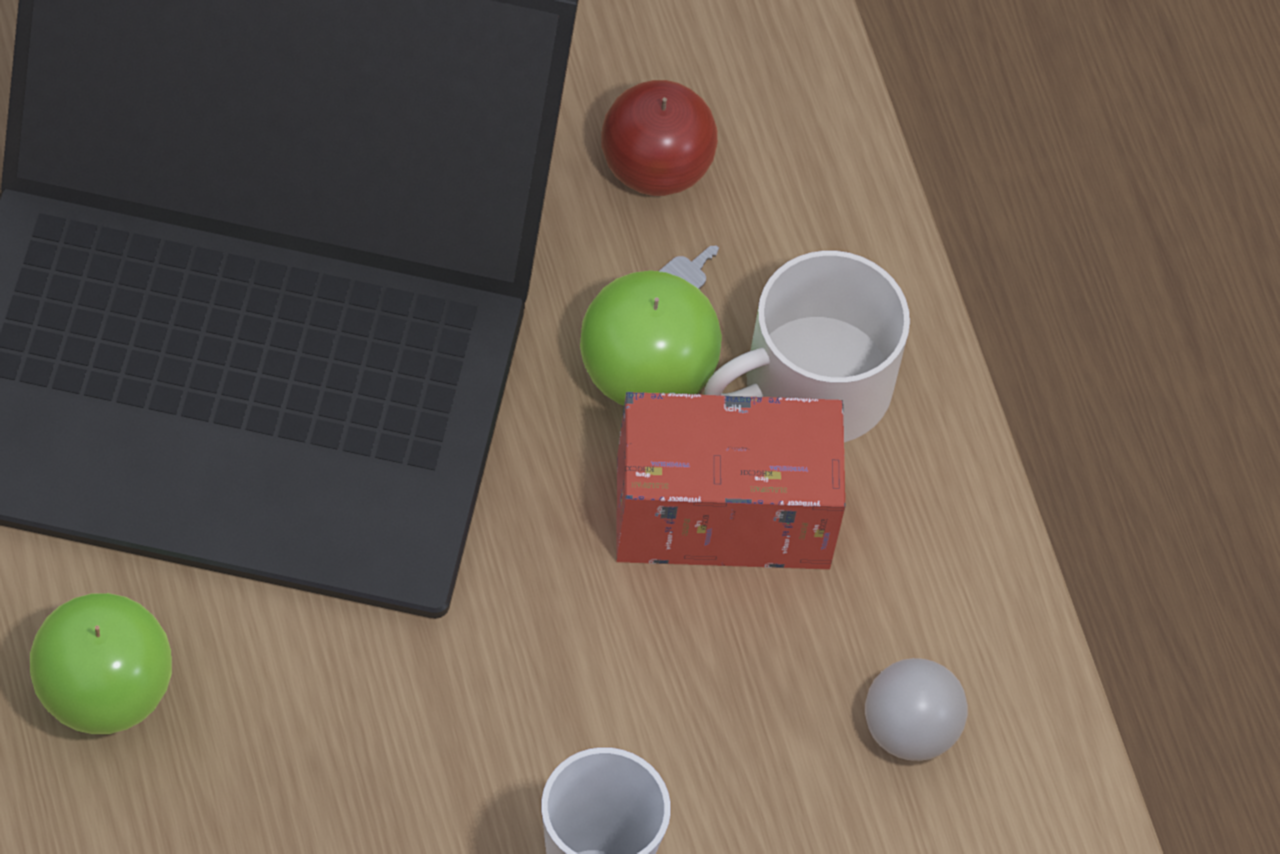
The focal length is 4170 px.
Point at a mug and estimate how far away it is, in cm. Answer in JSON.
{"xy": [826, 338], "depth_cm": 244.8}
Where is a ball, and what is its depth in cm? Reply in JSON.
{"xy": [916, 709], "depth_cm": 228.3}
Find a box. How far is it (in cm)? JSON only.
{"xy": [730, 480], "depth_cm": 231.3}
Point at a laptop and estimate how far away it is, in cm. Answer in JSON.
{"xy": [270, 278], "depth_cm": 243.1}
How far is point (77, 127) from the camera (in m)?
2.42
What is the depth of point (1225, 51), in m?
3.67
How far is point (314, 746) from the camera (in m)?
2.31
